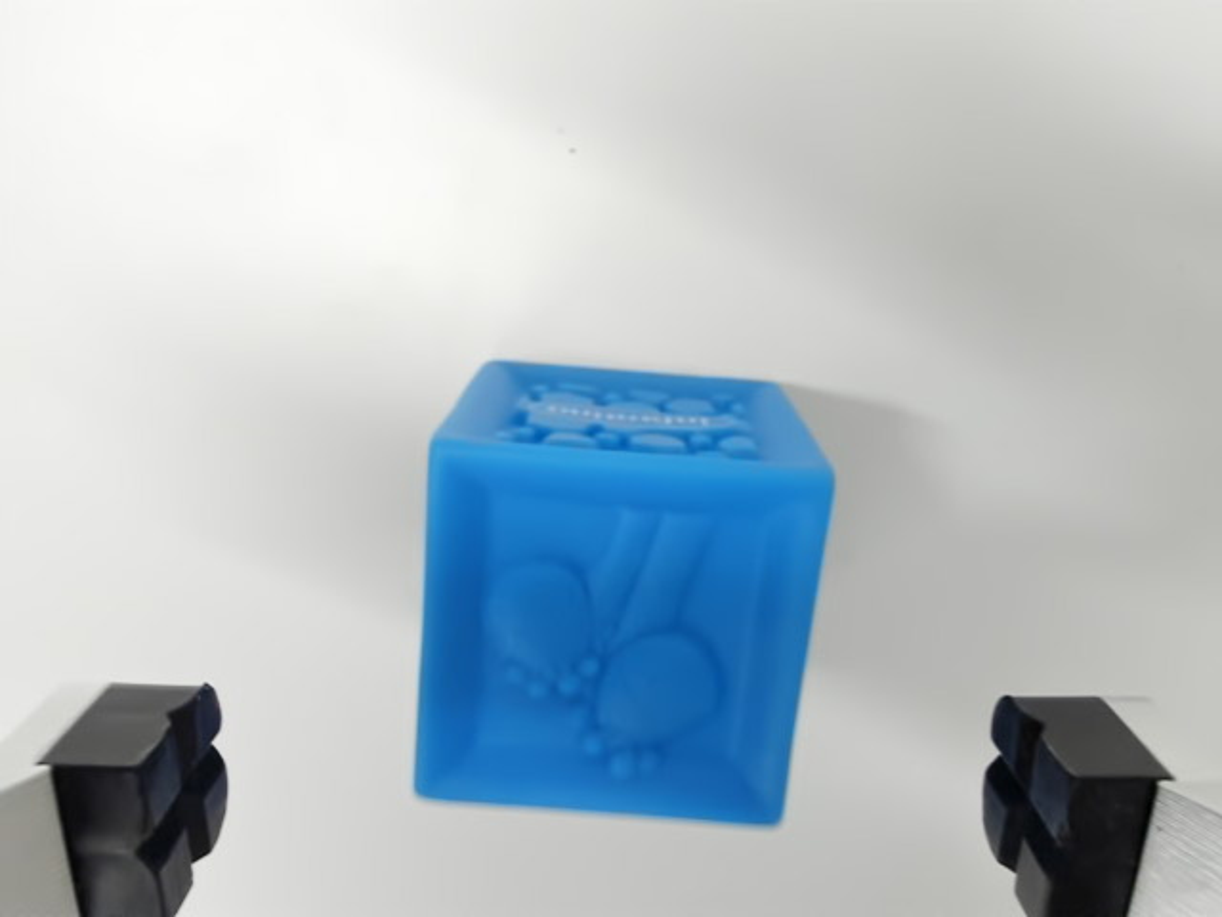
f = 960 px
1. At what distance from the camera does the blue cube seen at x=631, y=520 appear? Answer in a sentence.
The blue cube seen at x=631, y=520 lies at roughly 5 in from the camera.
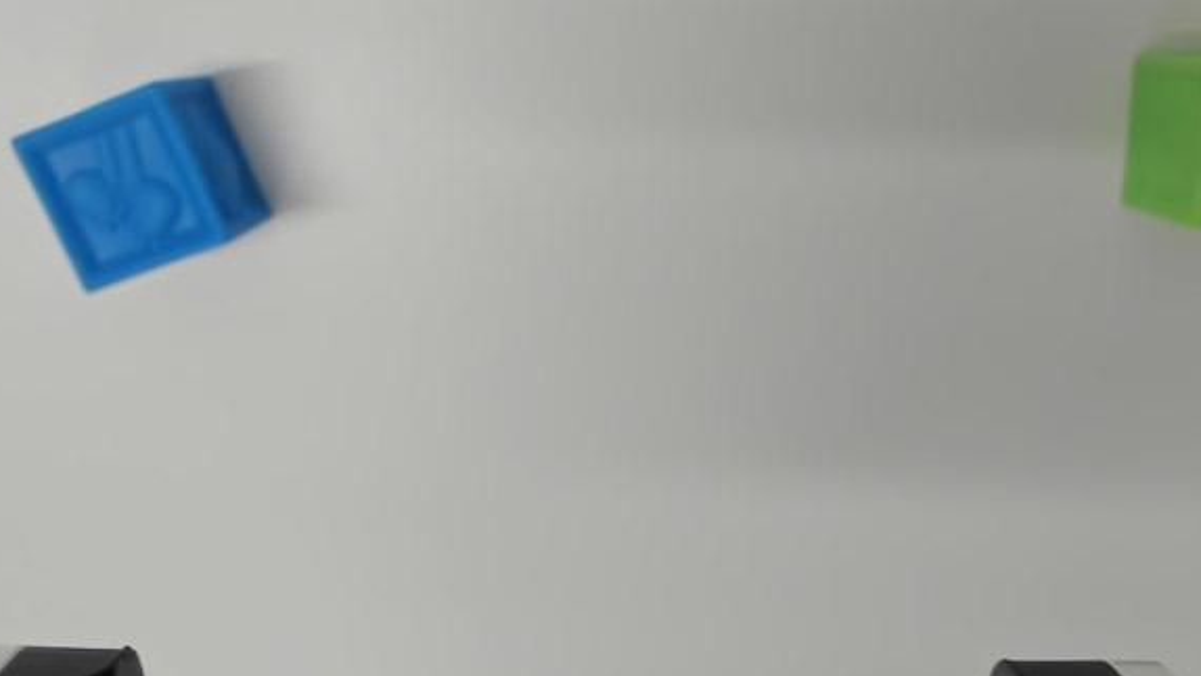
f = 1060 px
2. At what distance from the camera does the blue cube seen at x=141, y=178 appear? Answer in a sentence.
The blue cube seen at x=141, y=178 lies at roughly 14 in from the camera.
